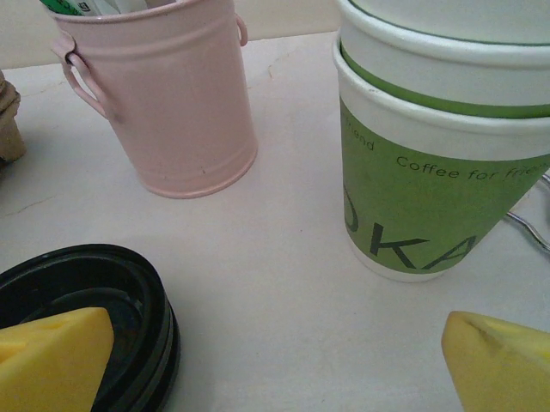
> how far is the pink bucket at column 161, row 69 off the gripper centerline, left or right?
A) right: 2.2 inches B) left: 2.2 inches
B
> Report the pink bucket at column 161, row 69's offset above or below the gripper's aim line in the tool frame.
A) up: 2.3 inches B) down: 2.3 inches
A
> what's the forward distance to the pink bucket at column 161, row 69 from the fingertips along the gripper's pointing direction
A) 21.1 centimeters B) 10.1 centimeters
B
